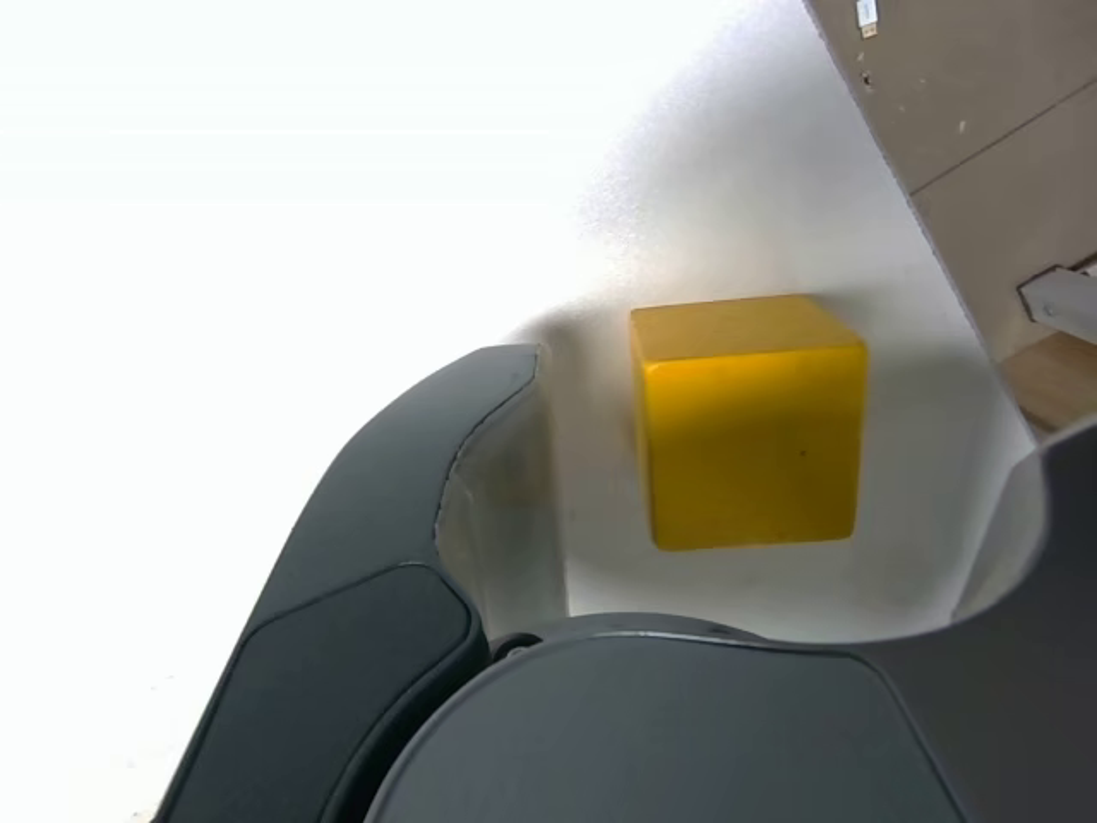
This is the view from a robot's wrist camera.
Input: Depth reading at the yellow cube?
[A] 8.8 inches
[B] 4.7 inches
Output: [B]
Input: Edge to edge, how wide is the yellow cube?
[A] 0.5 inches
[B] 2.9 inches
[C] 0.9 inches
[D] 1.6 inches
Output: [D]
